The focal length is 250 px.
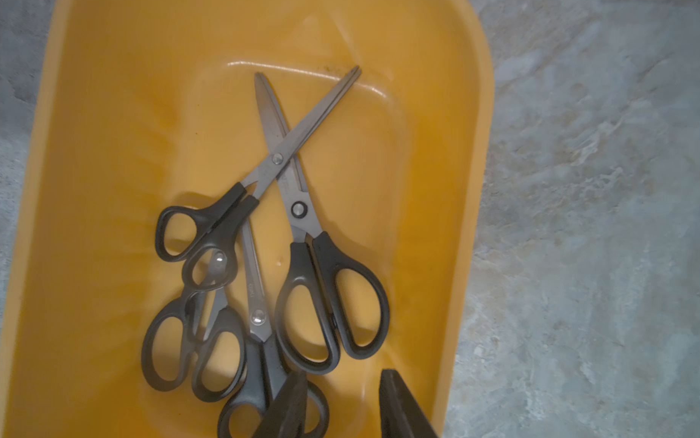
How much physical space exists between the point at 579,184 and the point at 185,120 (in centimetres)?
25.9

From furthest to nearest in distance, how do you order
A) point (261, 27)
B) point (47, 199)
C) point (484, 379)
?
point (484, 379) > point (261, 27) > point (47, 199)

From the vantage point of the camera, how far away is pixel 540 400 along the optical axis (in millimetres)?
167

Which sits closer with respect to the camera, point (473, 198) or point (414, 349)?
point (473, 198)

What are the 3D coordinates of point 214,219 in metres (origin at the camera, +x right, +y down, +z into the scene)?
(-0.082, 0.001, 0.151)

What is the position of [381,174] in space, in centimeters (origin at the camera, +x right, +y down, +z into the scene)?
(2.0, -2.6, 16.7)

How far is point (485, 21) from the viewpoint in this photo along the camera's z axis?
0.592ft

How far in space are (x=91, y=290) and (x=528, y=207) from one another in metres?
0.256

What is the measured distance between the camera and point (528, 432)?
165 mm

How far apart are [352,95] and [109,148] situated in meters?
0.132

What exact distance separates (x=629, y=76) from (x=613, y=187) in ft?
0.232

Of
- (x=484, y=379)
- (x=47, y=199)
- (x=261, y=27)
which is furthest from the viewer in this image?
(x=484, y=379)

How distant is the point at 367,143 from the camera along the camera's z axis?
16.8 cm

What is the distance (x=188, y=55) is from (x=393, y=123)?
0.407ft

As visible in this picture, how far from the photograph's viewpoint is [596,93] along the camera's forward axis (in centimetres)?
18.2

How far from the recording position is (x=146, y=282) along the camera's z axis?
0.148 meters

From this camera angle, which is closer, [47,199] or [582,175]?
[47,199]

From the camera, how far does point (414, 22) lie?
0.380ft

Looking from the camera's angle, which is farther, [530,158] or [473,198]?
[530,158]

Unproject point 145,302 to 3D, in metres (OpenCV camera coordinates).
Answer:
(-0.125, 0.048, 0.149)

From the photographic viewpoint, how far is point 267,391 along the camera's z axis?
5.91 inches

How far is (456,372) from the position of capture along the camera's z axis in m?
0.164

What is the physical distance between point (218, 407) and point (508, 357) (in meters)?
0.190
